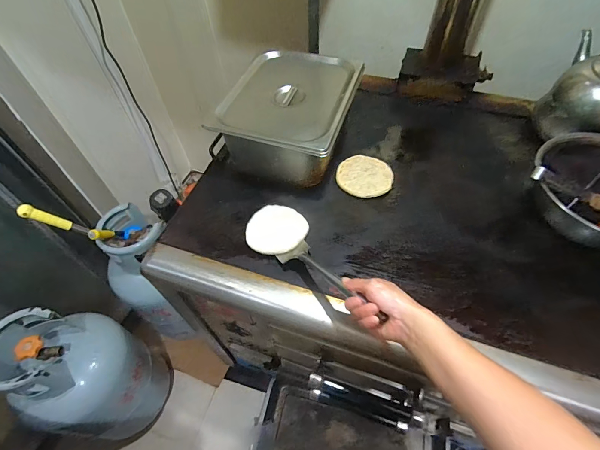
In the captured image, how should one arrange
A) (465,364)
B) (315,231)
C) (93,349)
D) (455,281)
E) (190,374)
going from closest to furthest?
(465,364)
(455,281)
(315,231)
(93,349)
(190,374)

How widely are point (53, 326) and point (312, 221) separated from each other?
81.2 cm

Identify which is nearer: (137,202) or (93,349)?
(93,349)

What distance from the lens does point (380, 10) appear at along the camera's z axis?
1029 mm

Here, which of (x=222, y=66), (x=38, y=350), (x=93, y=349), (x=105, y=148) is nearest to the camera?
(x=38, y=350)

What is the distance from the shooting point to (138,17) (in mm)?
1083

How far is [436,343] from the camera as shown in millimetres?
374

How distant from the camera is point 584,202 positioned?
2.044 feet

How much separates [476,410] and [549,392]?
297mm

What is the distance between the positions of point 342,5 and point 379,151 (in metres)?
0.572

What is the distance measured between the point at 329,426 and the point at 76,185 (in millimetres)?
1295

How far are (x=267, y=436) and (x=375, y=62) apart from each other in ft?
4.576

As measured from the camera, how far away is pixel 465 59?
0.865 meters

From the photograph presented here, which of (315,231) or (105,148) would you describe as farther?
(105,148)

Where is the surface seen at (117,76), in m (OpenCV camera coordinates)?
(-0.580, -0.471, 1.057)

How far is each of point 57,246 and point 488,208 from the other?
118.5cm

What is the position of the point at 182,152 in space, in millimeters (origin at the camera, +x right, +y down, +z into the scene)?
(-521, -322, 1483)

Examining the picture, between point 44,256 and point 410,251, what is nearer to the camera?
point 410,251

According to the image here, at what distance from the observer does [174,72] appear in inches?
49.04

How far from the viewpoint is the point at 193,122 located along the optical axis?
1394mm

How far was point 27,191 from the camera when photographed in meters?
1.124

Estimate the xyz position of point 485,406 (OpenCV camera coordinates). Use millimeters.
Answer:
(176, 172, 316)

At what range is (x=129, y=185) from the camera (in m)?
1.230
